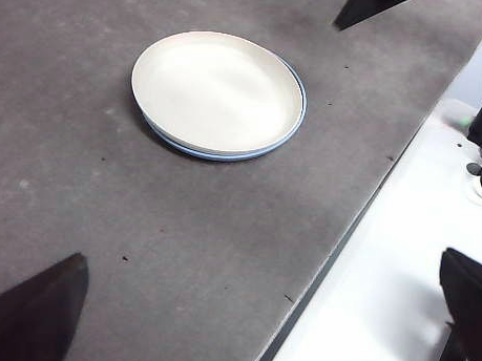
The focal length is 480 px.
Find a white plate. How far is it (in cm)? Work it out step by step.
Pixel: (217, 90)
Edges: (133, 96), (306, 96)
Span in the image = 306 - 133 = 173 px
True span ≈ 20.4 cm
Depth = focal length · true span / span in the image = 480 · 20.4 / 173 = 56.6 cm
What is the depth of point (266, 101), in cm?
59.5
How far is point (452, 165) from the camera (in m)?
0.57
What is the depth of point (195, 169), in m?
0.53
